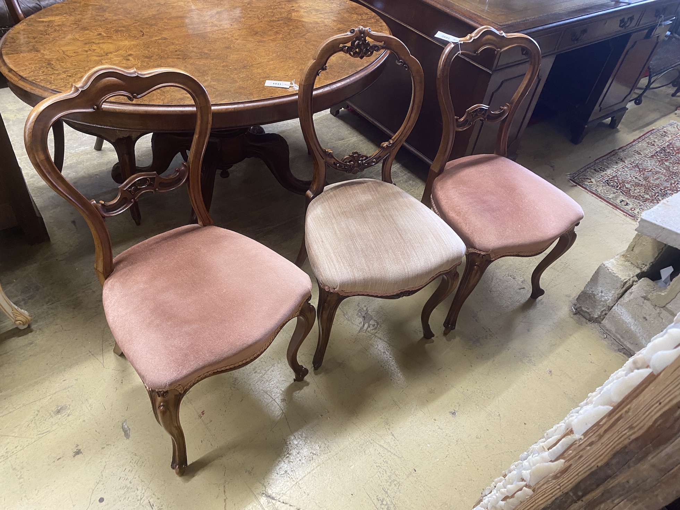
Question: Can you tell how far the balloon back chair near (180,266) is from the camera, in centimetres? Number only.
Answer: 138

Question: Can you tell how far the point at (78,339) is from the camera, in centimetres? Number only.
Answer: 171

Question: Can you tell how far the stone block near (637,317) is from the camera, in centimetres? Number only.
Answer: 183

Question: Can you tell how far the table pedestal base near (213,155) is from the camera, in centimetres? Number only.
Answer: 200

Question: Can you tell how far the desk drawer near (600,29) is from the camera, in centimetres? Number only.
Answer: 225

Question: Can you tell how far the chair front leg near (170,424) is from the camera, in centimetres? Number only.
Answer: 129

